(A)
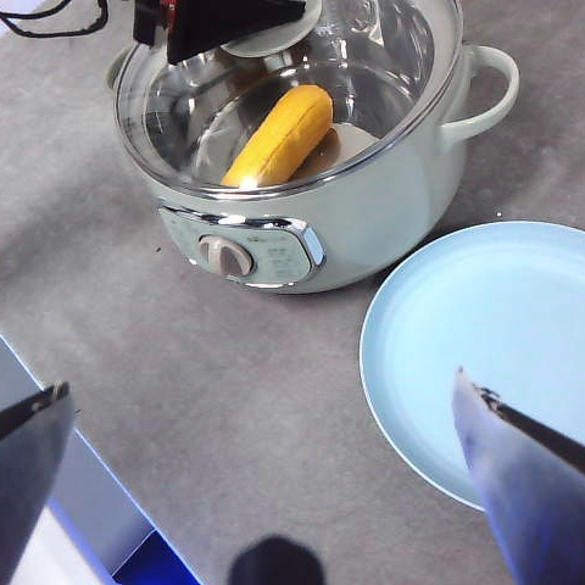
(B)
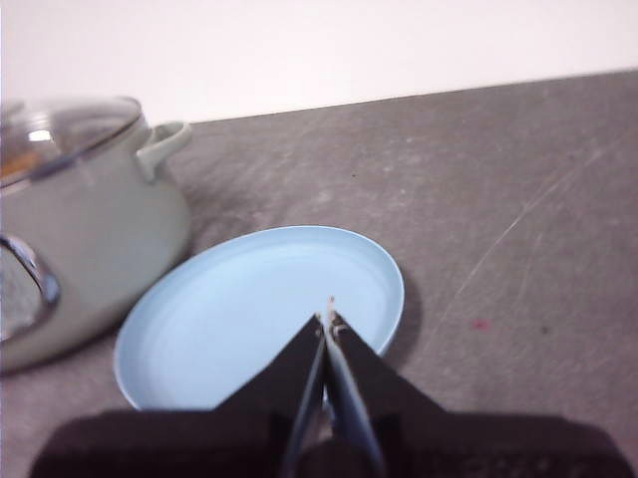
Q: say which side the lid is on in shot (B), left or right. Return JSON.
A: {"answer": "left"}
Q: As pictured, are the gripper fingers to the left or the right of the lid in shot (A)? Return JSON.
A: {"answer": "left"}
